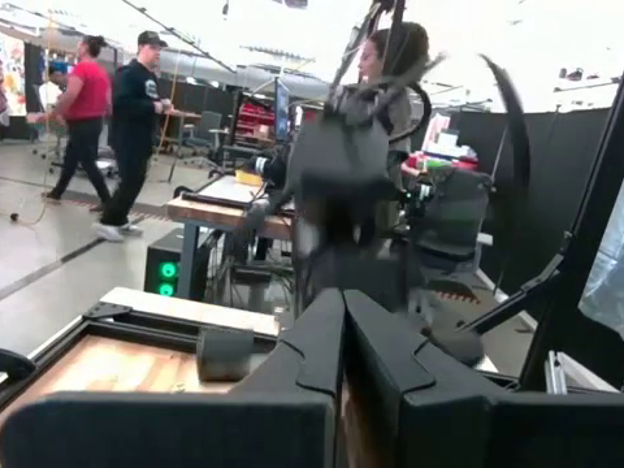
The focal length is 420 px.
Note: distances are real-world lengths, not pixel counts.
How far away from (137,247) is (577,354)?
334.5 cm

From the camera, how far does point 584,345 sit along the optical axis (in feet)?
8.798

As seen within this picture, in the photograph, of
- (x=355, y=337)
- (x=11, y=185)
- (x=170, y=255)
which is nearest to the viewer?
(x=355, y=337)

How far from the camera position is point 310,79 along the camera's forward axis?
506.2 centimetres

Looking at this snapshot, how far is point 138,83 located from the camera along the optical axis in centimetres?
340.8

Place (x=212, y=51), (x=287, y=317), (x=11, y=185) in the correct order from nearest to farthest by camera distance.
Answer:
1. (x=287, y=317)
2. (x=11, y=185)
3. (x=212, y=51)

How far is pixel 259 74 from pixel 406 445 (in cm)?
544.4

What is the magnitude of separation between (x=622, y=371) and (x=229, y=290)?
92.62 inches

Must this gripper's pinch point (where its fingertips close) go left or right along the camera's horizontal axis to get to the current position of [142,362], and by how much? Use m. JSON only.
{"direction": "left", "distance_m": 0.263}

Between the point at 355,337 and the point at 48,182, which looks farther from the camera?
the point at 48,182

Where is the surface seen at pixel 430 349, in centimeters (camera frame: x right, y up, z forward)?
(2.0, -2.0, 7.2)

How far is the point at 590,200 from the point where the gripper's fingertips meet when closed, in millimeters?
633

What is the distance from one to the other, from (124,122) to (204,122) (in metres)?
1.995

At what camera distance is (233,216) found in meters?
1.662

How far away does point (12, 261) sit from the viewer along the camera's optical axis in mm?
2788

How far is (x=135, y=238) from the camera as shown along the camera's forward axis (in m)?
3.673

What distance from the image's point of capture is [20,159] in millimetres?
5427

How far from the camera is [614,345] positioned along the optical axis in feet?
8.080

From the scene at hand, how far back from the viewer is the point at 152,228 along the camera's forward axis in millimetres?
4001

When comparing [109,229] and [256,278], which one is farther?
[109,229]

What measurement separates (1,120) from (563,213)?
21.055 feet

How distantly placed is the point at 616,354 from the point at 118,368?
2807 mm

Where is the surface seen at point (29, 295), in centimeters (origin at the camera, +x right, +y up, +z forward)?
(-164.7, -36.0, 241.0)

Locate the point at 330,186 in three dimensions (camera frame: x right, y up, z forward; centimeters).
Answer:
(1.2, 3.1, 27.6)

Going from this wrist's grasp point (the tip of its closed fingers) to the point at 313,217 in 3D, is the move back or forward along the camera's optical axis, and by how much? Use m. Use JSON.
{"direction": "forward", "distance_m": 0.185}

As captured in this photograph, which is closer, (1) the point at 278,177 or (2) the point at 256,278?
(1) the point at 278,177

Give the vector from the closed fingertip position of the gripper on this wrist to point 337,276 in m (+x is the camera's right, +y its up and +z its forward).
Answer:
(0.007, -0.007, 0.157)
